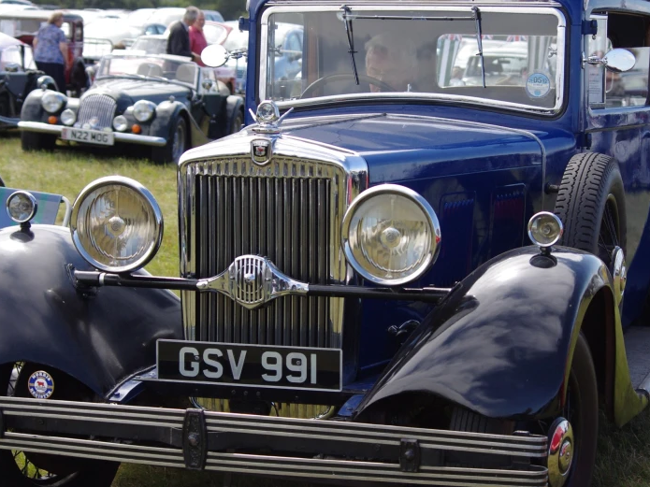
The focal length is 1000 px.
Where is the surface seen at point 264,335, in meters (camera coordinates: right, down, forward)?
(-0.19, 0.29, 3.18)

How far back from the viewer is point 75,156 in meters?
11.5

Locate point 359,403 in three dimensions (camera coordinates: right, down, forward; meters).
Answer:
(0.10, 0.47, 2.94)

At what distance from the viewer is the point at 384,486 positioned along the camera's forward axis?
2.84m

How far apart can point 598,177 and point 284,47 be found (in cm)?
157

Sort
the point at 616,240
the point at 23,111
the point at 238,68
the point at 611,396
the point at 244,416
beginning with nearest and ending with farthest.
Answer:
the point at 244,416
the point at 611,396
the point at 616,240
the point at 23,111
the point at 238,68

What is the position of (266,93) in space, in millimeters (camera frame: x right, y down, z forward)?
(-260, -664, 4416)

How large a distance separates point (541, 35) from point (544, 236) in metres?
1.39

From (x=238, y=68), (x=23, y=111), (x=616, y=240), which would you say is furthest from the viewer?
(x=238, y=68)

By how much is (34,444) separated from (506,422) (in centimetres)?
134

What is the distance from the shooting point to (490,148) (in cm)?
359

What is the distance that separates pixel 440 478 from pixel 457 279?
1.10 metres

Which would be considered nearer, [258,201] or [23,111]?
[258,201]

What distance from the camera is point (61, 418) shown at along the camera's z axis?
9.37 ft

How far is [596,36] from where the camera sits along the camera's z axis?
4169 millimetres

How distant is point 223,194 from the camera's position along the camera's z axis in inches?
125

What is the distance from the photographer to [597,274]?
2978 mm

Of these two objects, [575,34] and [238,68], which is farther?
[238,68]

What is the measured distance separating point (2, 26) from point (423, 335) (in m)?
20.3

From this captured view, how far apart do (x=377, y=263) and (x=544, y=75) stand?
4.97ft

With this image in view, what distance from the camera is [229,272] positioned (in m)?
3.11

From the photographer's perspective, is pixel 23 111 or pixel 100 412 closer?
pixel 100 412

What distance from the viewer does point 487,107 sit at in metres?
3.99
